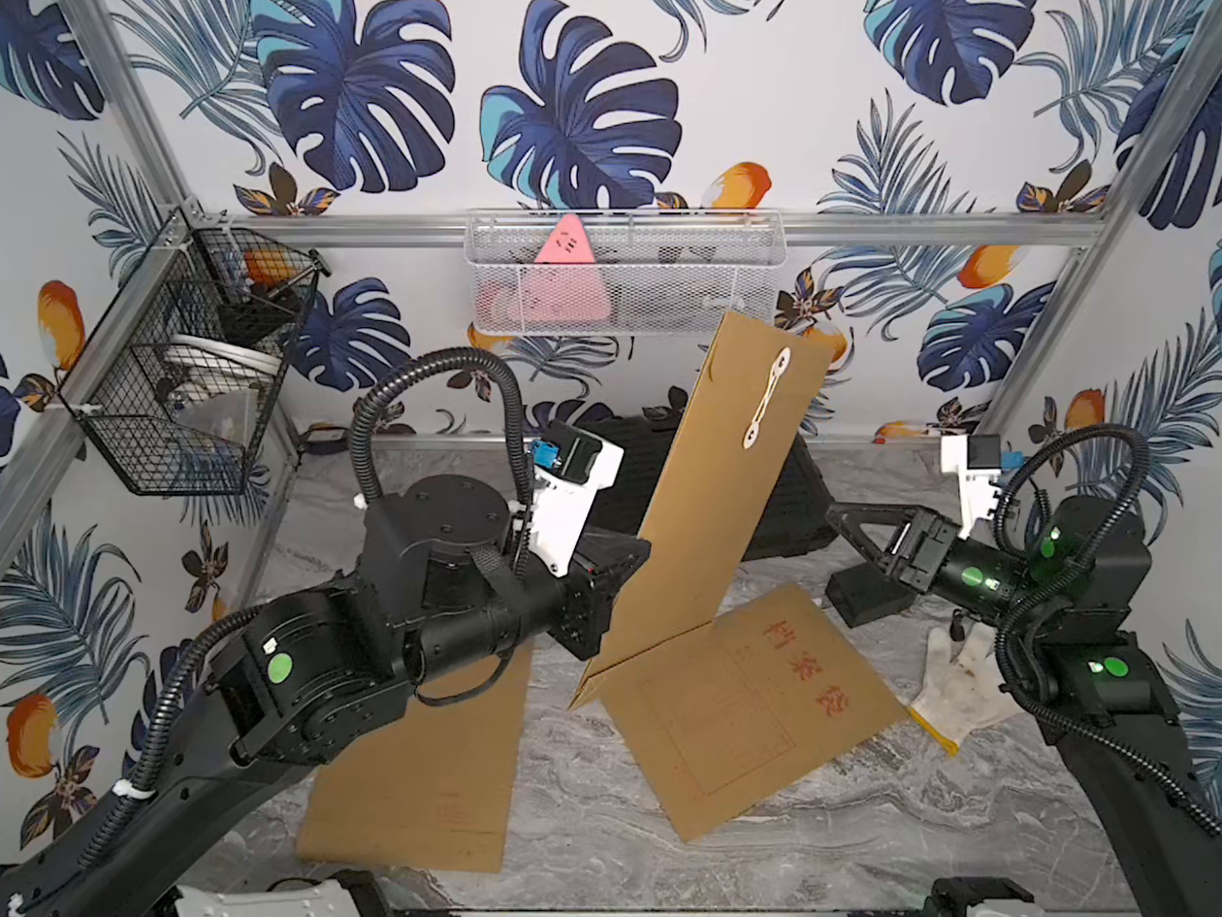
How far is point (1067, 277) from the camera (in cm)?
100.6
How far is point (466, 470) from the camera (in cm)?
120.3
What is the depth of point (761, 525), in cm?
73.7
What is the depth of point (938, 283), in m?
1.044
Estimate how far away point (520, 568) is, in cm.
45.9
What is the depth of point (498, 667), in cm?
50.6
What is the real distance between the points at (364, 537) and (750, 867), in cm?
65.8
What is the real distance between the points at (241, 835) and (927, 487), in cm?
109.9
